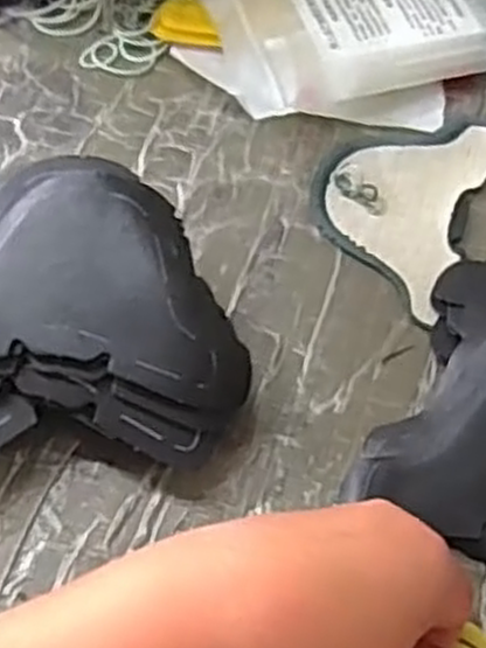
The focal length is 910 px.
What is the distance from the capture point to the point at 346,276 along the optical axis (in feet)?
1.476

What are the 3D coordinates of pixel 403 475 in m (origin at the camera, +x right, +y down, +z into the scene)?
(0.068, 0.064, 0.383)

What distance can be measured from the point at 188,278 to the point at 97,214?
0.153 ft

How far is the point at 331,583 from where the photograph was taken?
11.15 inches

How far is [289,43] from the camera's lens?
0.480m

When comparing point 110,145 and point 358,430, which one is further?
point 110,145

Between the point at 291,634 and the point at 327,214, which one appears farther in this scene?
the point at 327,214

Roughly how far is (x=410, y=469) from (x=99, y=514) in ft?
0.439

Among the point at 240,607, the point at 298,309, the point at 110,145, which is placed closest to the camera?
the point at 240,607

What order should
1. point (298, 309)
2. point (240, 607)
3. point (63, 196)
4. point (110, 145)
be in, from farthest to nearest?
point (110, 145) → point (298, 309) → point (63, 196) → point (240, 607)

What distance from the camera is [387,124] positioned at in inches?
19.52

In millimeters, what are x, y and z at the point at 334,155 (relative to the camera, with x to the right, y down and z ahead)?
(49, -90, 481)

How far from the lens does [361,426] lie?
41.1cm

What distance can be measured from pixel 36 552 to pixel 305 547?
146 mm

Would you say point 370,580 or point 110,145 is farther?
point 110,145

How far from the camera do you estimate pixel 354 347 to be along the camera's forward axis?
43.1 cm

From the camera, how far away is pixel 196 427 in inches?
14.88

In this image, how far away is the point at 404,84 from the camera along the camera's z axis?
0.496 meters

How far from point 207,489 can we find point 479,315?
0.491 ft

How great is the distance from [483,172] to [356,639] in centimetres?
27.5

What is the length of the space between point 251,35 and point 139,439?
0.231 m

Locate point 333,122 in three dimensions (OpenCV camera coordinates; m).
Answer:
(0.050, -0.112, 0.498)

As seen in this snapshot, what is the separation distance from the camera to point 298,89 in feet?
1.558
